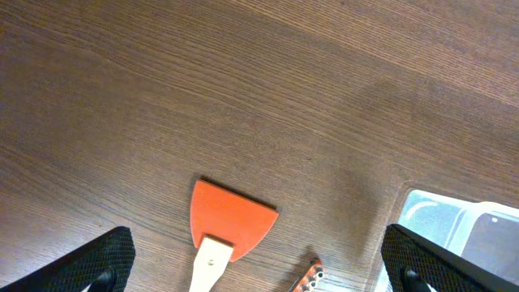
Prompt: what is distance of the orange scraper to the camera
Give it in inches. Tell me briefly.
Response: About 11.5 inches.

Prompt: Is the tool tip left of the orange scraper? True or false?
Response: false

